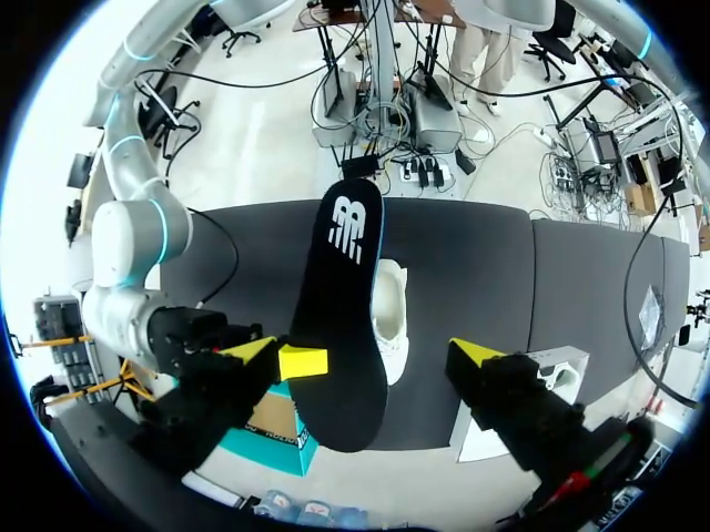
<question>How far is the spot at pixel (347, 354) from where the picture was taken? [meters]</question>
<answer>0.179 m</answer>
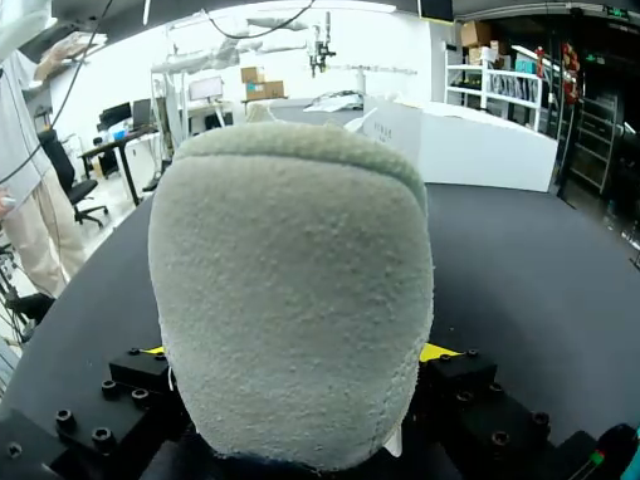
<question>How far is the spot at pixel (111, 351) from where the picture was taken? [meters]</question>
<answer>0.122 m</answer>
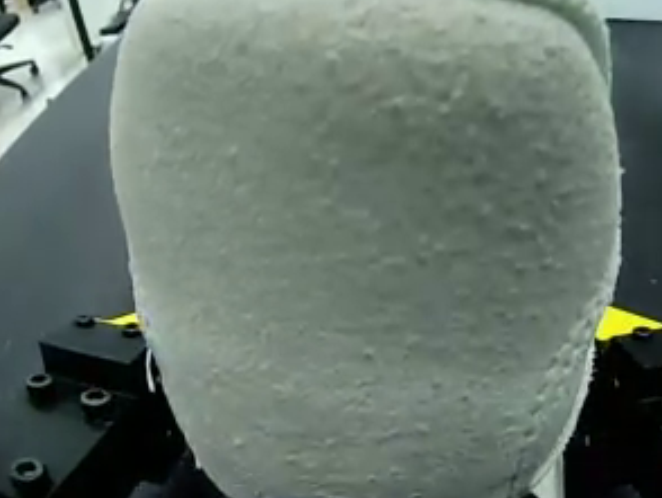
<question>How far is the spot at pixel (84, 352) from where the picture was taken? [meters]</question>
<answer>0.078 m</answer>
